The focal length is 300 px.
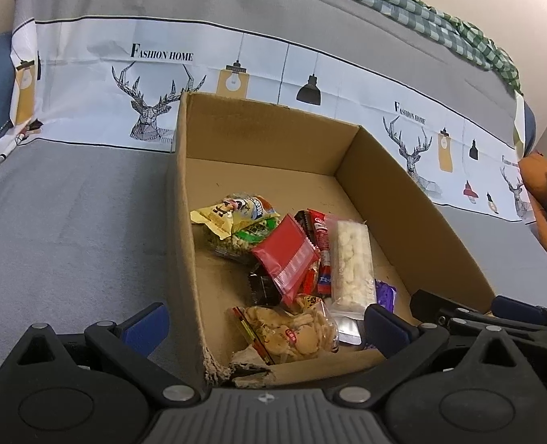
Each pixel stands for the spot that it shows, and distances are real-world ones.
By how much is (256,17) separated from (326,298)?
553 millimetres

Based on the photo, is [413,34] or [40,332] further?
[413,34]

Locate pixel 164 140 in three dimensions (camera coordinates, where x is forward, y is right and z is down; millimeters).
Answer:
(479, -186, -141)

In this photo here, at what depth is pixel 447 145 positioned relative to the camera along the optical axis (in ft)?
2.538

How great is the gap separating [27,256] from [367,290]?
0.363m

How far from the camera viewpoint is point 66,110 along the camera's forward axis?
44.8cm

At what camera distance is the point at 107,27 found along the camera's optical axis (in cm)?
42.4

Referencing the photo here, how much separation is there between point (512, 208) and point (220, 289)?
112.2cm

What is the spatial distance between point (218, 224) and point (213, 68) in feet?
1.391

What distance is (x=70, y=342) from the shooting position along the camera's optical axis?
75mm

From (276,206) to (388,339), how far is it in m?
0.309

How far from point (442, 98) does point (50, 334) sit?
972mm

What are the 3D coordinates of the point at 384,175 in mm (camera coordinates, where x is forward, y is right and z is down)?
(412, 160, -69)

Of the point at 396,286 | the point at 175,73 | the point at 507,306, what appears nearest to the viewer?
the point at 507,306

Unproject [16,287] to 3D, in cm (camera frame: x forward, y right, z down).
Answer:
(21.4, -25.9, 6.3)

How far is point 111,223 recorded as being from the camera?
323mm

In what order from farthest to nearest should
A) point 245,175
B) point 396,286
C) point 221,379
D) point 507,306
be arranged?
1. point 245,175
2. point 396,286
3. point 507,306
4. point 221,379

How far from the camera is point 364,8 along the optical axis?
0.564m

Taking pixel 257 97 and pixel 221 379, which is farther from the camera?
pixel 257 97

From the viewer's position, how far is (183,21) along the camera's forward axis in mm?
473

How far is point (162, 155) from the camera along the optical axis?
44.9cm

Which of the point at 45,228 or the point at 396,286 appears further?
the point at 396,286

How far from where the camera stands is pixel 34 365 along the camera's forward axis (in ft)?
0.175
